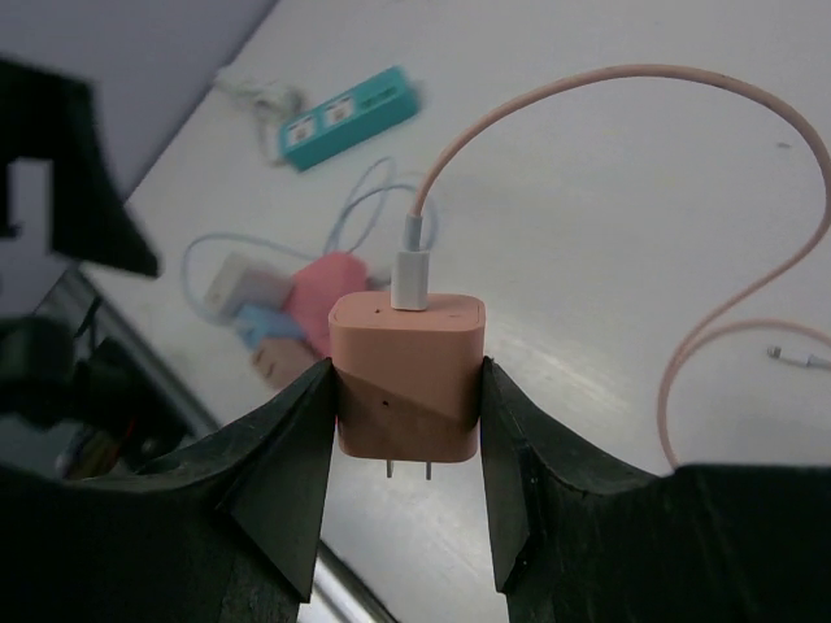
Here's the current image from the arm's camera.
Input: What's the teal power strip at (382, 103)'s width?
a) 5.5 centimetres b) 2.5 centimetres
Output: a) 5.5 centimetres
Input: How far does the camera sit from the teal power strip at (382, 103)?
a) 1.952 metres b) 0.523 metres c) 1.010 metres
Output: b) 0.523 metres
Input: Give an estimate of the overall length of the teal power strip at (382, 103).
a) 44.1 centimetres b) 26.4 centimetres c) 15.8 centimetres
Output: c) 15.8 centimetres
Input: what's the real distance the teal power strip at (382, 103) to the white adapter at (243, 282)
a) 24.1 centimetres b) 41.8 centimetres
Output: a) 24.1 centimetres
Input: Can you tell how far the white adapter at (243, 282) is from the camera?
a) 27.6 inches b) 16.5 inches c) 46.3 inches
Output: b) 16.5 inches
